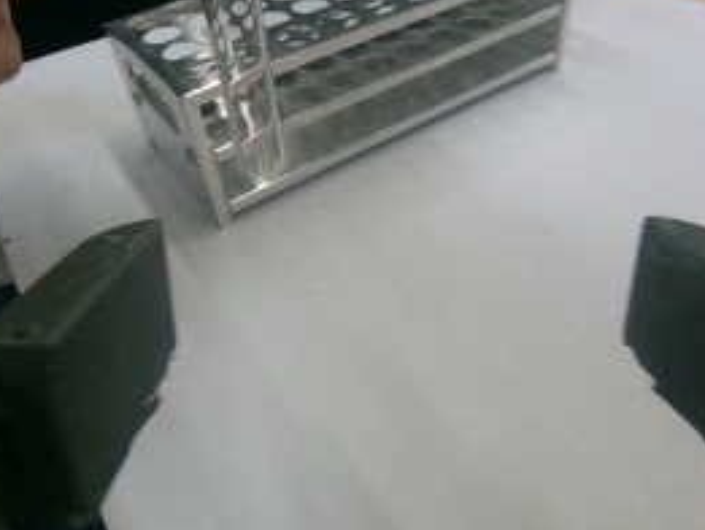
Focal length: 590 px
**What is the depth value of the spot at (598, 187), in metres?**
It's about 0.289 metres away.

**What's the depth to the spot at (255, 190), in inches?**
Roughly 11.4 inches.

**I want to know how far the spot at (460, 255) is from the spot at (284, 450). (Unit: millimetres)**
Close to 116 millimetres.

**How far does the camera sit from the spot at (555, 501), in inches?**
7.2 inches.

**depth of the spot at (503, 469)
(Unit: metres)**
The depth is 0.193 metres.

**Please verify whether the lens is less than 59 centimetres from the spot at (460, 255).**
Yes

